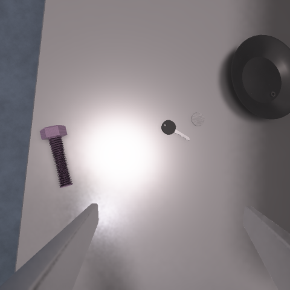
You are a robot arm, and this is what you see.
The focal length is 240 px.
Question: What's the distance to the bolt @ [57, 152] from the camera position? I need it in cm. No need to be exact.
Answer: 35 cm

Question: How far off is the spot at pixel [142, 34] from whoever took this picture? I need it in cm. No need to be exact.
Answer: 42 cm

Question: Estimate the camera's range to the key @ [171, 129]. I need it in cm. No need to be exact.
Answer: 41 cm

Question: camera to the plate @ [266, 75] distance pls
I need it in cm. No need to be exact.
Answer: 47 cm

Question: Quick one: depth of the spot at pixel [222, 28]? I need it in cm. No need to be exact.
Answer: 46 cm

